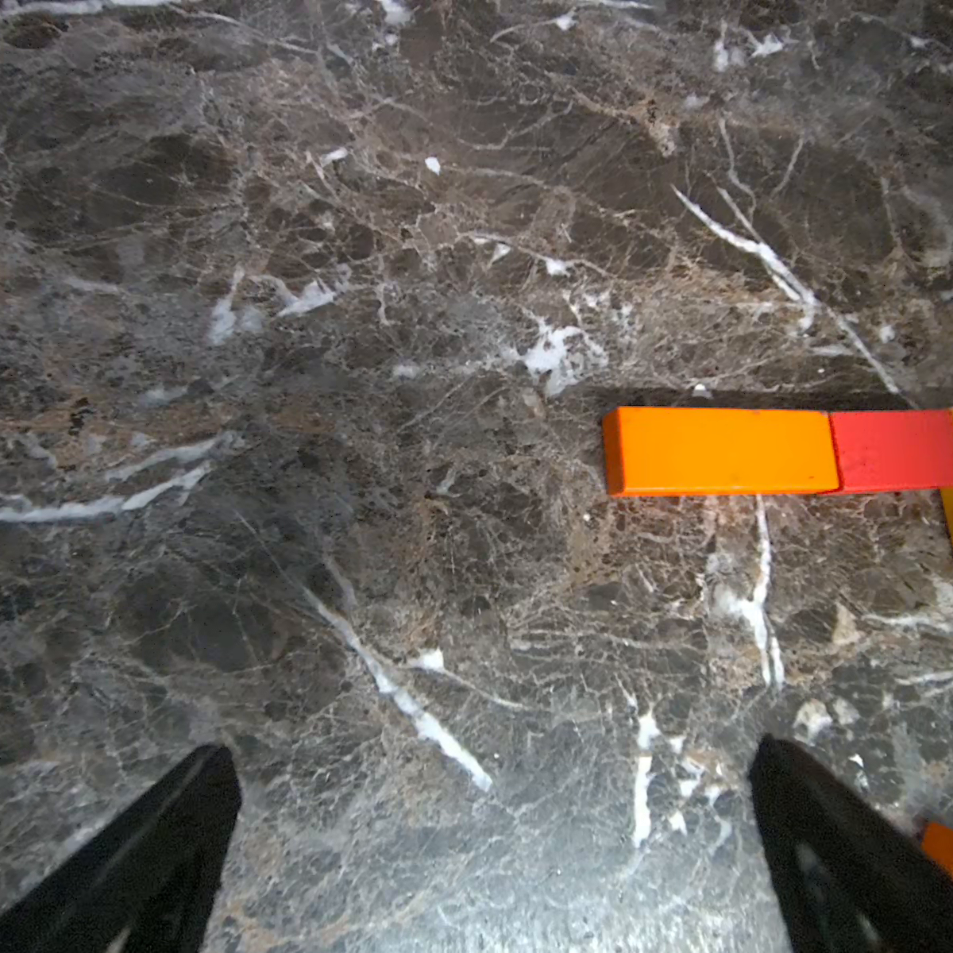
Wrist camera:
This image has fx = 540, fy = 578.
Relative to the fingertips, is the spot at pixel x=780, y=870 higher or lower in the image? lower
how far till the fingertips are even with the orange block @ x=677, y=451 11.1 cm
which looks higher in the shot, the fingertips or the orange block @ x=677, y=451 the orange block @ x=677, y=451
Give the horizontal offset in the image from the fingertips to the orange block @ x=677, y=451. right 6.8 cm
